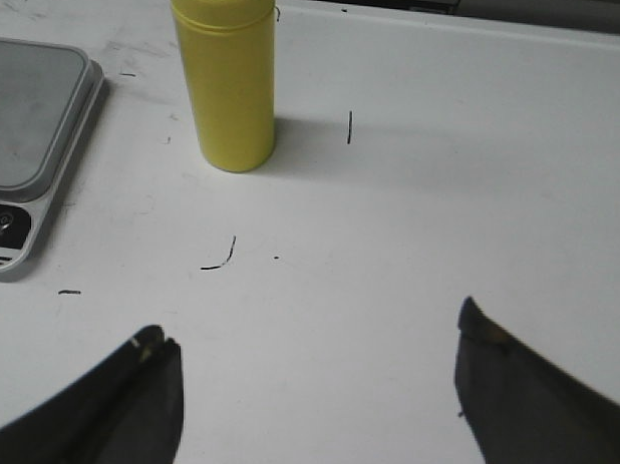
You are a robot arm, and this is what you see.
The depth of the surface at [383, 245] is 38.8 centimetres.
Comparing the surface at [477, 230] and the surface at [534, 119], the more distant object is the surface at [534, 119].
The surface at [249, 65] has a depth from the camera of 30.9 centimetres.
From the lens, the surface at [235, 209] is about 39.3 centimetres away.
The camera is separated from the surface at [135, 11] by 49.5 centimetres.
